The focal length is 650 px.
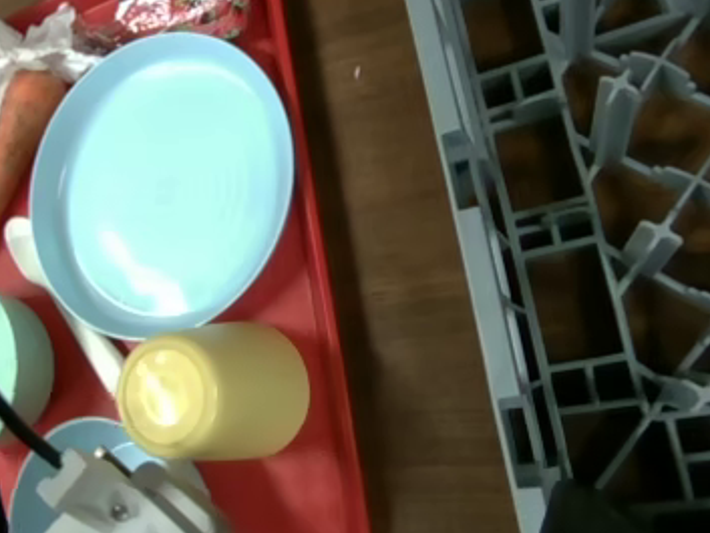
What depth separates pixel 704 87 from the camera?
0.310m

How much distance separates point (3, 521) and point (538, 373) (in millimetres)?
245

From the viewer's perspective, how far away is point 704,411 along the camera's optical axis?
0.277 m

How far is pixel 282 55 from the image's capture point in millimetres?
362

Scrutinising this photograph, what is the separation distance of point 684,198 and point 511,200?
0.075 meters

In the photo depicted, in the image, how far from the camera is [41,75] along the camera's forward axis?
394mm

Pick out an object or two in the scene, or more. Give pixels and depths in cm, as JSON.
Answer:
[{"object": "rack", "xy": [678, 149], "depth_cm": 30.8}]

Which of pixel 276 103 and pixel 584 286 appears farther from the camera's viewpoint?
pixel 276 103

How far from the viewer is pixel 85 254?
400 millimetres

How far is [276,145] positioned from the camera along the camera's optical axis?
0.369 meters

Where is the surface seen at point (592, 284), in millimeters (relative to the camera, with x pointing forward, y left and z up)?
(312, -106, -8)

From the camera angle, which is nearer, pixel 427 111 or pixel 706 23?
pixel 706 23

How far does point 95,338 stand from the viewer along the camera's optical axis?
0.381 metres

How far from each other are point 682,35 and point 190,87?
10.20 inches

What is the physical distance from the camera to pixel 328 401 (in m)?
0.345

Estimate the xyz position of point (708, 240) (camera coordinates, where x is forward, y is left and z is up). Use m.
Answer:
(0.299, -0.149, 0.011)

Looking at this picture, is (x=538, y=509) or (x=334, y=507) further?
(x=334, y=507)

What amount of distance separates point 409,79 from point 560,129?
83 mm
